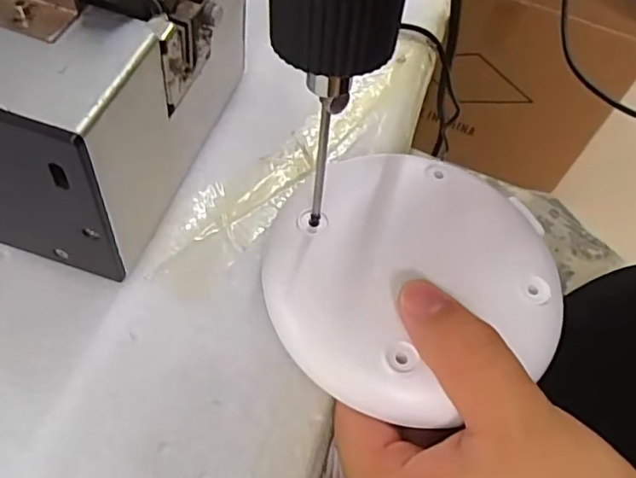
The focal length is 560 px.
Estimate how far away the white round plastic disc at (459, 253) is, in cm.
20.2
